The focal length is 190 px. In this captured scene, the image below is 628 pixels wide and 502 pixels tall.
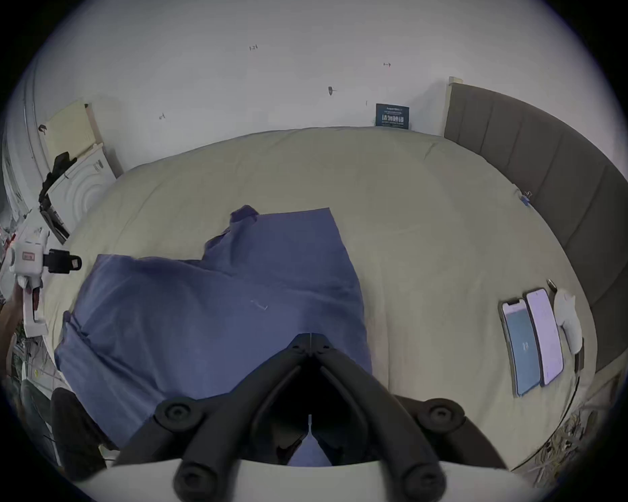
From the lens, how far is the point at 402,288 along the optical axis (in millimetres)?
216

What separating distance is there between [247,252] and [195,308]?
0.303 ft

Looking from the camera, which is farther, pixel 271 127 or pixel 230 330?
pixel 271 127

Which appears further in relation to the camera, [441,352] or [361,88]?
[361,88]

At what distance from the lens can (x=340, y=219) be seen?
30.5 centimetres

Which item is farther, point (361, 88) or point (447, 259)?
point (361, 88)

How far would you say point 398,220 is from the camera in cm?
29.3

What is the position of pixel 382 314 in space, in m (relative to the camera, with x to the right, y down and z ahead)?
(0.077, 0.071, 0.199)

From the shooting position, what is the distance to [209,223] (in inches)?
12.89

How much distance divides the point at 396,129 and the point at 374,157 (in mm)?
464

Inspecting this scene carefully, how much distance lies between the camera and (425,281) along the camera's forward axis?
0.219m

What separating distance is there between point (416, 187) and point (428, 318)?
28.4cm

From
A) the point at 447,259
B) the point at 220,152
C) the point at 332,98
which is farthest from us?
the point at 332,98

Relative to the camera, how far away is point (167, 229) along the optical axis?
0.332 metres

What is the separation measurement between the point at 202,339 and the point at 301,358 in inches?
6.04

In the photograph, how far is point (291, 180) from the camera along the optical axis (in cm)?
40.6

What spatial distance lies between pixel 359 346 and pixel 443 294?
13.1 cm

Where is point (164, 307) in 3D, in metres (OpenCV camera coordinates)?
(-0.183, 0.070, 0.181)

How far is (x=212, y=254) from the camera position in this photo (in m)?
0.230

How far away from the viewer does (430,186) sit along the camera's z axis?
0.356 meters

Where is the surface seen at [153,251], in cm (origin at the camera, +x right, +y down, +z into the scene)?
(-31.6, 0.0, 29.1)

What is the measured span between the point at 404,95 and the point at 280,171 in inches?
31.34

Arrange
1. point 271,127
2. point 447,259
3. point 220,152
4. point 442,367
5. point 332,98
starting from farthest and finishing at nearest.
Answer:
point 271,127
point 332,98
point 220,152
point 447,259
point 442,367
